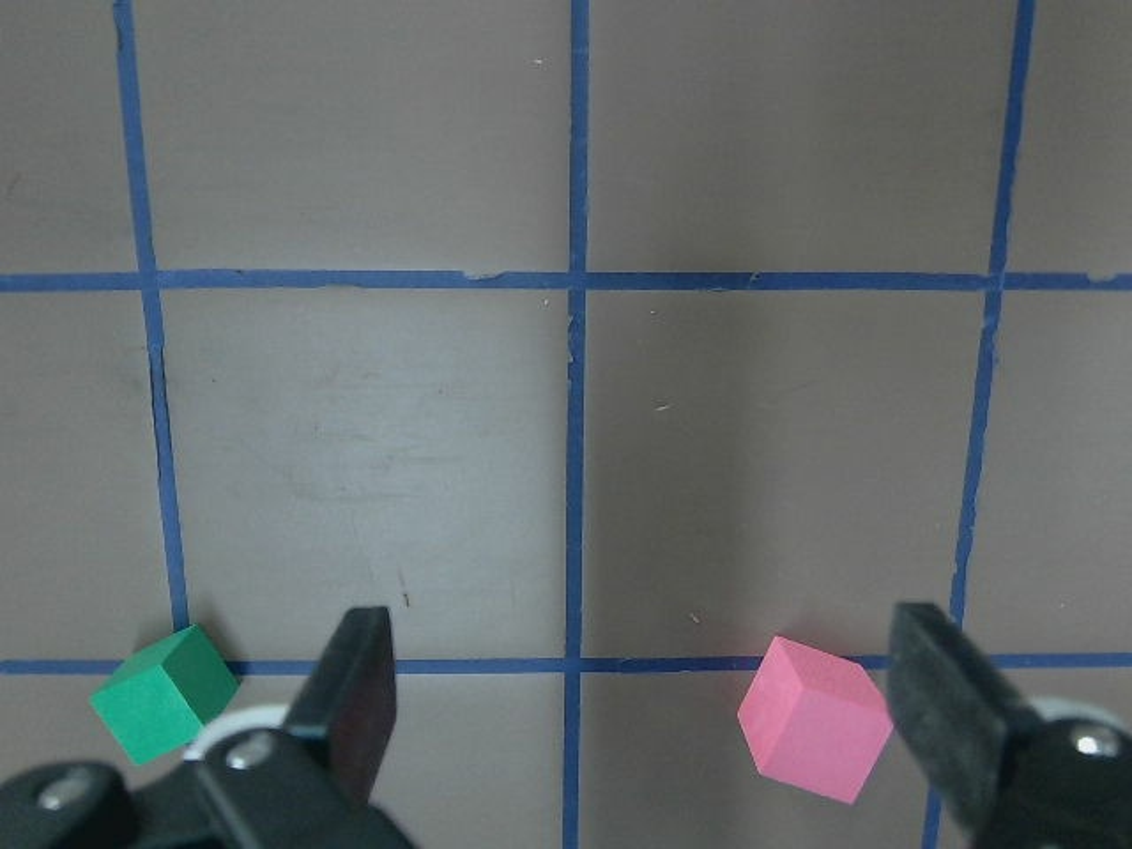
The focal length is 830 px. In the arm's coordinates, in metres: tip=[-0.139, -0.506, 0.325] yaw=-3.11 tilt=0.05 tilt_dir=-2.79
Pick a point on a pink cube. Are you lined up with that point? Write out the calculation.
Pink cube: pixel (816, 724)
Where the gripper would land: (588, 381)
Error right in the image ≈ 0.121 m
Error up in the image ≈ -0.184 m
Image right, in the arm's axes = (cos(yaw), sin(yaw)) = (cos(-3.11), sin(-3.11)) = (-1.000, -0.032)
Image up, in the arm's axes = (-sin(yaw), cos(yaw)) = (0.032, -1.000)
Move = error right * image right + error up * image up = 0.121 * (-1.000, -0.032) + (-0.184) * (0.032, -1.000) = (-0.127, 0.180) m
Target = tip + move = (-0.139, -0.506) + (-0.127, 0.180) = (-0.266, -0.326) m
Length of the move = sqrt((-0.127)^2 + 0.180^2) = 0.220 m
Lined up (within 0.02 m)? 0.220 >= 0.02, so no
